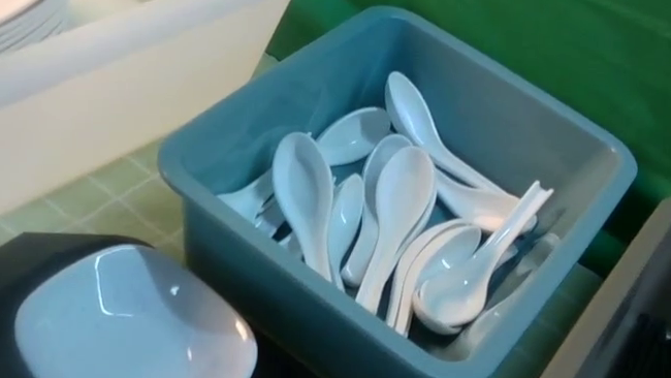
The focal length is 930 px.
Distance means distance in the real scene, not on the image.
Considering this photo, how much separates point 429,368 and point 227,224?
0.129m

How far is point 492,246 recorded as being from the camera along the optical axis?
0.610 m

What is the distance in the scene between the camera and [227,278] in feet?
1.786

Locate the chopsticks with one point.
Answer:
(642,368)

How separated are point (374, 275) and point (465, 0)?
248 millimetres

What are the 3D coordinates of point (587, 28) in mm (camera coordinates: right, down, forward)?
(170, -109, 674)

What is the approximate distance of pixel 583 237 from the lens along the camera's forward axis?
583mm

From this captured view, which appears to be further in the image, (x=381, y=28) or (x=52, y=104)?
(x=381, y=28)

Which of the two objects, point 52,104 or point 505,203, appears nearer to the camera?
point 52,104

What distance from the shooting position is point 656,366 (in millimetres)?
621

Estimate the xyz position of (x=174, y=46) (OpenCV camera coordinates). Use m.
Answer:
(-0.098, -0.087, 0.569)

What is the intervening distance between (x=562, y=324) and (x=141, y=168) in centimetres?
29.7

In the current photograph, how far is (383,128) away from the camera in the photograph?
0.676m

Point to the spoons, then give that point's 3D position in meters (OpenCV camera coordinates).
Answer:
[395, 214], at (0.039, 0.017, 0.615)

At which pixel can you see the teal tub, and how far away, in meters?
(270, 285), 0.513 meters

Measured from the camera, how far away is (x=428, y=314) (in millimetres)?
569

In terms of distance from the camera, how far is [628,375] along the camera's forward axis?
60.9 centimetres

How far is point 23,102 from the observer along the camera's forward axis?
492mm

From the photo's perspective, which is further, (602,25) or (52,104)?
(602,25)

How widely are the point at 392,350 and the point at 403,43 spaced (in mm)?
308
